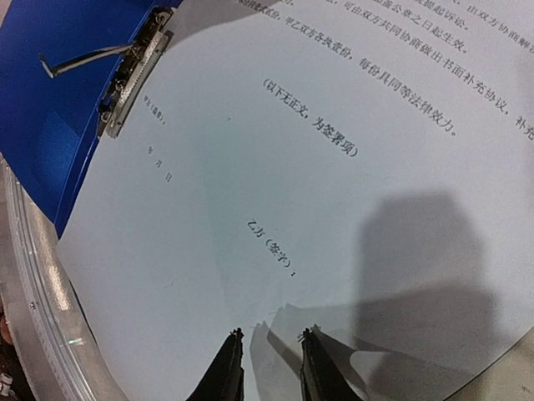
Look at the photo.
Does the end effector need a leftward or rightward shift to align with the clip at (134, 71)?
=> left
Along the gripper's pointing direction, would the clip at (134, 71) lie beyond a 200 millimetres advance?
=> no
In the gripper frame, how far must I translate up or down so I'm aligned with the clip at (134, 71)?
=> 95 millimetres up
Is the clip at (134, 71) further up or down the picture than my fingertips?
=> up
